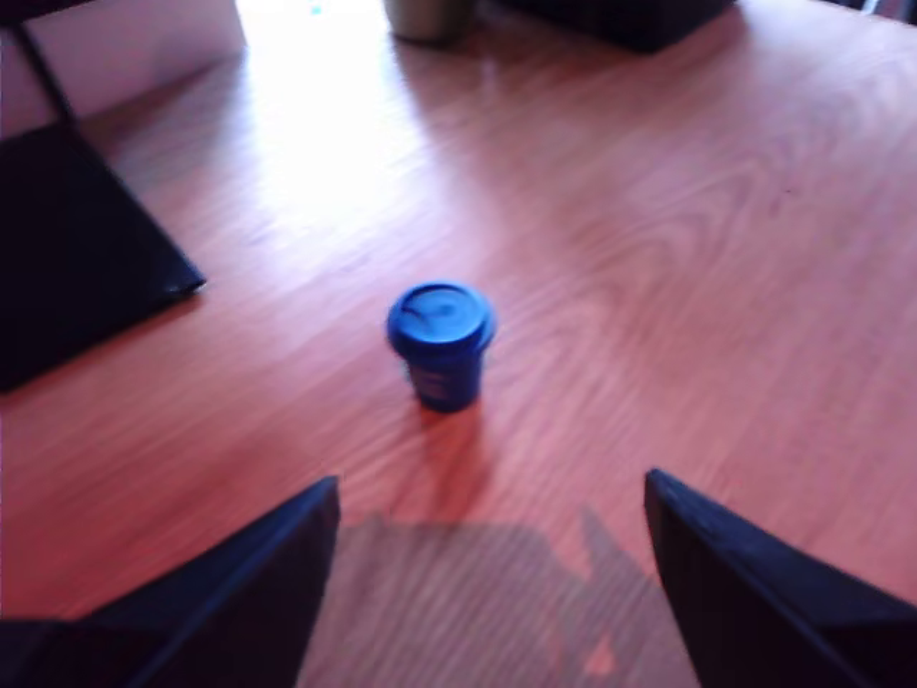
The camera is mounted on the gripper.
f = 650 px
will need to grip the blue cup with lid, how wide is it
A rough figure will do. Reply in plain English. Somewhere near 32 millimeters.
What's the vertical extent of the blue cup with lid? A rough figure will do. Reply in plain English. Its top is 42 millimeters up.
